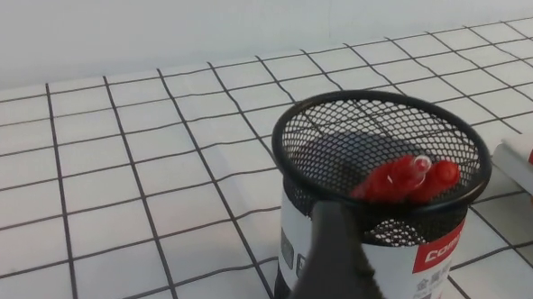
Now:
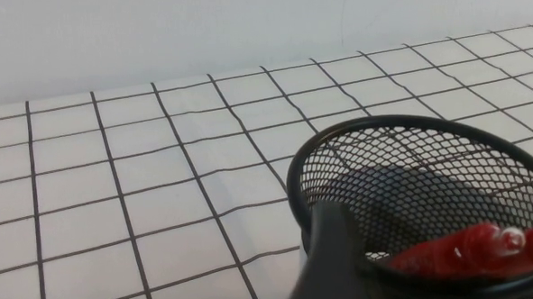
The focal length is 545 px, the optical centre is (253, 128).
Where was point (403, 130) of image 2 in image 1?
[367, 102]
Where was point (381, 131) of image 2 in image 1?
[349, 102]
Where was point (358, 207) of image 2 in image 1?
[331, 166]
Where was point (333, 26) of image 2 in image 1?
[321, 20]
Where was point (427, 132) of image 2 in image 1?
[385, 104]
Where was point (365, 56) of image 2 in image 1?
[350, 48]
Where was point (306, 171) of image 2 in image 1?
[287, 132]
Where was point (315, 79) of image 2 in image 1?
[304, 68]
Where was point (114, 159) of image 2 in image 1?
[125, 134]
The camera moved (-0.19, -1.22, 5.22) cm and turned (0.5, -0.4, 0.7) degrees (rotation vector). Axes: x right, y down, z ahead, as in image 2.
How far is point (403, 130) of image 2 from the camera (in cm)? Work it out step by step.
Same point in image 1: (367, 102)
Lens distortion: small
Corrected for the turn = (367, 102) rotated by (-0.5, 0.4, -0.7) degrees = (371, 105)
Parallax in x = 371 - 403 = -32 px
Pixels from centre = 371 - 253 = 118 px
Depth = (focal length · move right - pixels from centre · move ahead) / parallax = (545 · (-0.19) - 118 · 5.22) / (-32) = (-103.55 - 615.96) / (-32) = -719.51 / (-32) = 22.5 cm
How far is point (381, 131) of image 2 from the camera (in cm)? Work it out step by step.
Same point in image 1: (349, 102)
Lens distortion: small
Corrected for the turn = (349, 102) rotated by (-0.5, 0.4, -0.7) degrees = (353, 106)
Parallax in x = 353 - 381 = -28 px
Pixels from centre = 353 - 253 = 100 px
Depth = (focal length · move right - pixels from centre · move ahead) / parallax = (545 · (-0.19) - 100 · 5.22) / (-28) = (-103.55 - 522) / (-28) = -625.55 / (-28) = 22.3 cm
